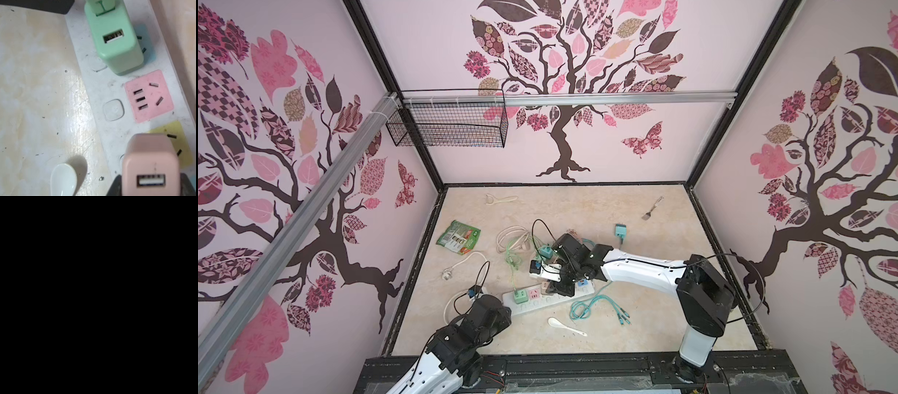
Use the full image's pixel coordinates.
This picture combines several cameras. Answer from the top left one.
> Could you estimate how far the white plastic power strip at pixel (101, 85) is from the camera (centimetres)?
About 15.7 cm.
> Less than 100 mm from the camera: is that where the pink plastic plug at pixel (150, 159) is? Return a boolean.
True
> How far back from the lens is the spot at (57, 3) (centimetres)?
About 15.3 cm.
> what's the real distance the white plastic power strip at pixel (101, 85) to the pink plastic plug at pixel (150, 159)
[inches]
About 3.6 in.
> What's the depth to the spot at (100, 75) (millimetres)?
About 158 mm.
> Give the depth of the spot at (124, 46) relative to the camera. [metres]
About 0.105 m.
